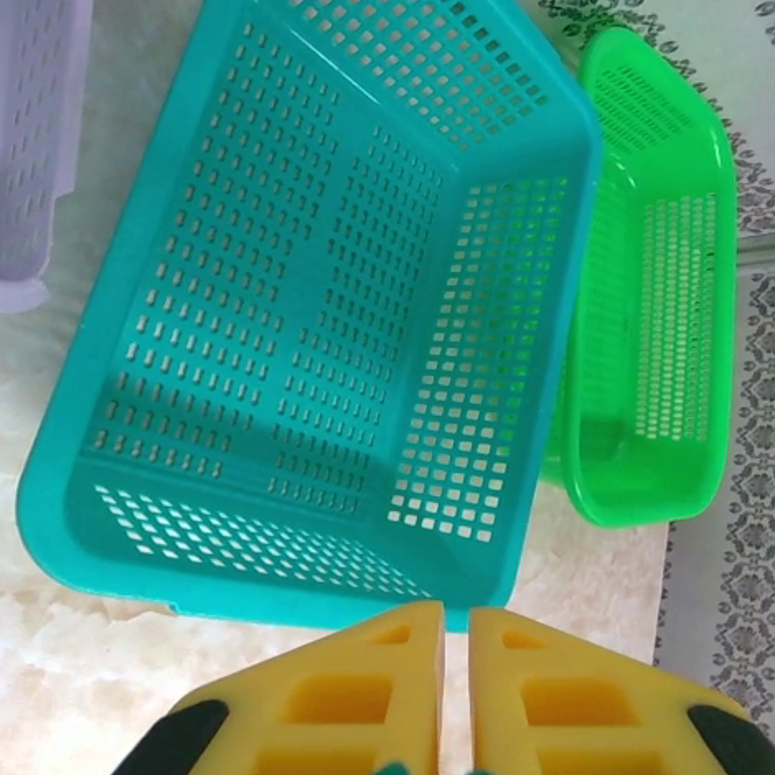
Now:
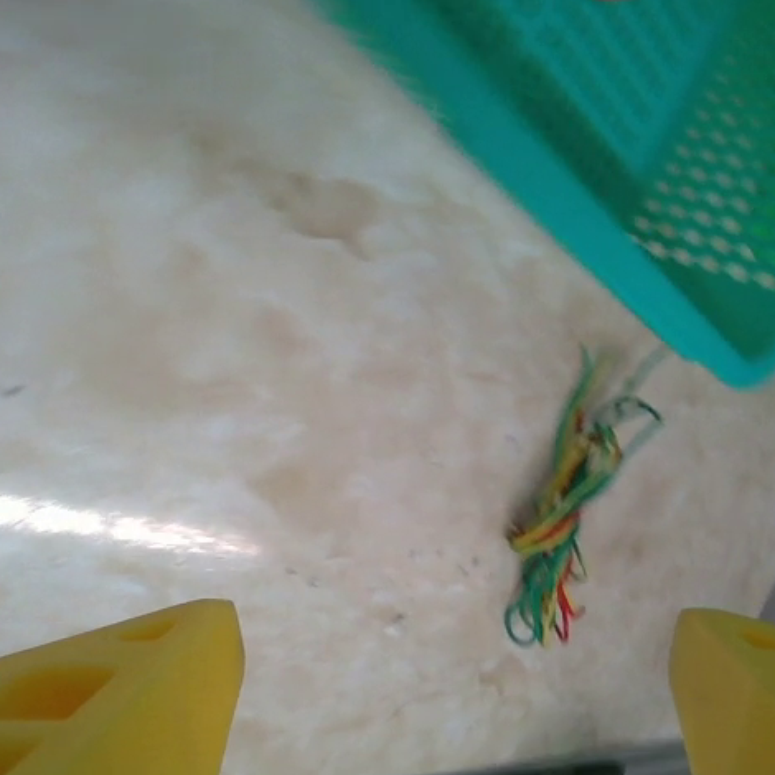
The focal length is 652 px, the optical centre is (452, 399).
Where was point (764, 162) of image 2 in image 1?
[465, 443]
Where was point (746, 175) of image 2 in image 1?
[455, 455]
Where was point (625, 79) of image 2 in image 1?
[355, 406]
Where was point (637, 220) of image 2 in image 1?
[393, 497]
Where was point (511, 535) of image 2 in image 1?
hidden
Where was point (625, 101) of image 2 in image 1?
[360, 419]
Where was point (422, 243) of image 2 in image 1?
hidden
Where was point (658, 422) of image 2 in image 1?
hidden
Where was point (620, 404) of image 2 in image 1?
hidden
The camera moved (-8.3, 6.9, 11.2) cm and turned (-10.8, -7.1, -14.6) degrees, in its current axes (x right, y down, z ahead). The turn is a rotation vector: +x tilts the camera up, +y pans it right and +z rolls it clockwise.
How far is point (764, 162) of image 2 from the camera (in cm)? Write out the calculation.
Match in image 1: (465, 443)
Lens distortion: small
With the camera's turn undone = (465, 443) rotated by (10.8, 7.1, 14.6) degrees = (550, 333)
Parallax in x = 550 - 764 = -214 px
Pixels from centre = 550 - 452 = 98 px
Depth = (focal length * move right - pixels from centre * move ahead) / parallax = (652 * (-8.3) - 98 * 11.2) / (-214) = (-5411.6 - 1097.6) / (-214) = -6509.2 / (-214) = 30.4 cm
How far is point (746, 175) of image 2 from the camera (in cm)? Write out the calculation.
Match in image 1: (455, 455)
Lens distortion: small
With the camera's turn undone = (455, 455) rotated by (10.8, 7.1, 14.6) degrees = (537, 342)
Parallax in x = 537 - 746 = -209 px
Pixels from centre = 537 - 452 = 85 px
Depth = (focal length * move right - pixels from centre * move ahead) / parallax = (652 * (-8.3) - 85 * 11.2) / (-209) = (-5411.6 - 952) / (-209) = -6363.6 / (-209) = 30.4 cm
